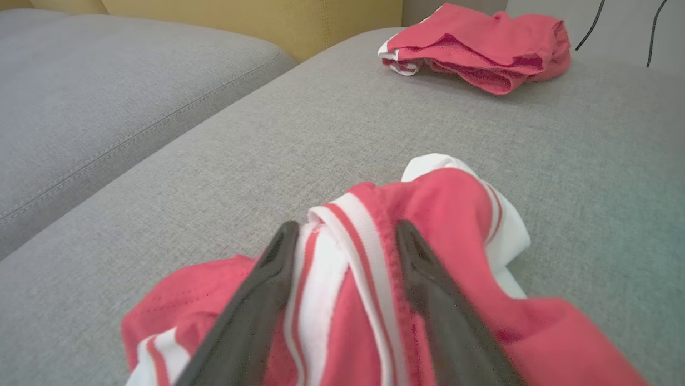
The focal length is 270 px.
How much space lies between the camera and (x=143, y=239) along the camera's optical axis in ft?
0.54

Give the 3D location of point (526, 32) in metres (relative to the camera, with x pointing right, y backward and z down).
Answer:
(0.160, -0.236, -0.141)

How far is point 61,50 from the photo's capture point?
0.53 meters

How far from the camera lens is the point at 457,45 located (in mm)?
231

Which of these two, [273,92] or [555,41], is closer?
[555,41]

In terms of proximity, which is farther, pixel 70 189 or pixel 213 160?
pixel 70 189

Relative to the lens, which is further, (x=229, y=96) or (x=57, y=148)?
(x=229, y=96)

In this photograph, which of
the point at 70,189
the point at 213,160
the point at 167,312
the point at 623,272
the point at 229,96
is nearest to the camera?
the point at 167,312

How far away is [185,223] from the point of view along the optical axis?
167 millimetres

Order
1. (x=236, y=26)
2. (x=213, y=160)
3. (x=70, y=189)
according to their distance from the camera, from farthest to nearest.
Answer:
(x=236, y=26), (x=70, y=189), (x=213, y=160)

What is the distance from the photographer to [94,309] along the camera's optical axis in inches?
5.25

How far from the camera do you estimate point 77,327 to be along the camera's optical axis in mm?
127

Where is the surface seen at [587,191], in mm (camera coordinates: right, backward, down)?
(150, -160, -1)

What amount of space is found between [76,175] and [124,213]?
206 millimetres

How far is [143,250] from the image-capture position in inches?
6.17

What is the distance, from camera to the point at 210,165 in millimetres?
209

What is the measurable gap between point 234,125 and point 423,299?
9.28 inches

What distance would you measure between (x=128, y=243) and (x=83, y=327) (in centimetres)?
5.1

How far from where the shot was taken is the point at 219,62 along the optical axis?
43.9 cm

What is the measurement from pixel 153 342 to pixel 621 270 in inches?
8.15

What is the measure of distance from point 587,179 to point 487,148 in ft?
0.21

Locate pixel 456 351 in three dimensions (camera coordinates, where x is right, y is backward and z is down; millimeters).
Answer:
(26, -60, 36)

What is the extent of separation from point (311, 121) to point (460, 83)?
14.4 cm
